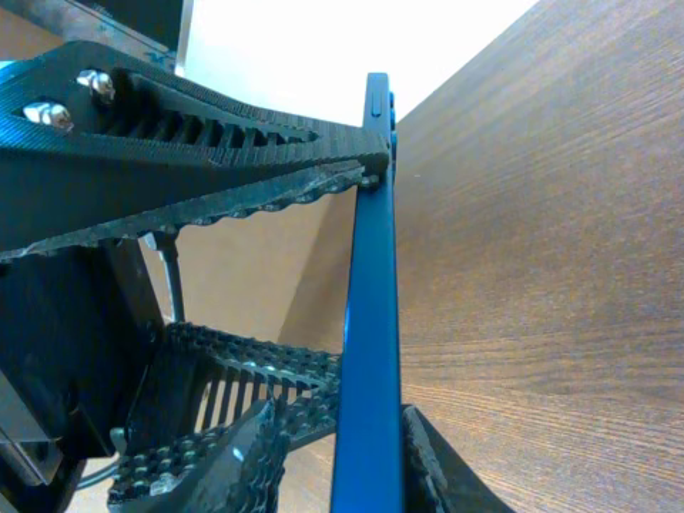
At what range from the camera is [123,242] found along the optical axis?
0.139 meters

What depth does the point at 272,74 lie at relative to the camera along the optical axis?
2.520 feet

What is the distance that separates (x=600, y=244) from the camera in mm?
287

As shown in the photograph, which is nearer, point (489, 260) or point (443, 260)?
point (489, 260)

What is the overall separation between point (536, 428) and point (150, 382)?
222 mm

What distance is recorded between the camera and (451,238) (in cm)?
45.6

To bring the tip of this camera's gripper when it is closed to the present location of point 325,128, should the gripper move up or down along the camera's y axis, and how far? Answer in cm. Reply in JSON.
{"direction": "up", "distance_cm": 6.2}

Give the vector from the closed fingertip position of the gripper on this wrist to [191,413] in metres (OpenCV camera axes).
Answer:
(-0.046, 0.014, 0.049)

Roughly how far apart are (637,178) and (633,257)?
0.055 m

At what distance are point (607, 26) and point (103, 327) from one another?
16.92 inches

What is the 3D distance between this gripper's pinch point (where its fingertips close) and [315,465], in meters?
0.450

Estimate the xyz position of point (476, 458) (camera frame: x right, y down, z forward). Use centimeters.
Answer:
(8.8, 13.1, 30.1)

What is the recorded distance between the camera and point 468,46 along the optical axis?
0.588m

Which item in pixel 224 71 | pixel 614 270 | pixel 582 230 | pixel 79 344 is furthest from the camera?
pixel 224 71

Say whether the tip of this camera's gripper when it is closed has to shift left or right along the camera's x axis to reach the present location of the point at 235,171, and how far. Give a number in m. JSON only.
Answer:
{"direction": "left", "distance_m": 0.018}

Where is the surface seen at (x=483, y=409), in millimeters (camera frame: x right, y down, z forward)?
(96, 104, 315)

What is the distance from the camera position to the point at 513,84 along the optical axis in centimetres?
47.7

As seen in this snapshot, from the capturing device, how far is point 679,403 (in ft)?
0.681

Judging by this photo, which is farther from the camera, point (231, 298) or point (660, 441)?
point (231, 298)

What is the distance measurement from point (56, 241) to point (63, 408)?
0.051 m

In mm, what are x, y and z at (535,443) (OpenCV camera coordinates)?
(111, 108, 267)

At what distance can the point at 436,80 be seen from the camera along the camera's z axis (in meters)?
0.658

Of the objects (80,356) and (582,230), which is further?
(582,230)

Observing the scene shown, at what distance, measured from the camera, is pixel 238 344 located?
0.530 ft

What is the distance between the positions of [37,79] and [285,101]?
2.558 ft

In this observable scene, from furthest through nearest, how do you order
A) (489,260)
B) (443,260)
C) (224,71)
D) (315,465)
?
(224,71), (315,465), (443,260), (489,260)

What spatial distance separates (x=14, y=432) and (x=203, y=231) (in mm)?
791
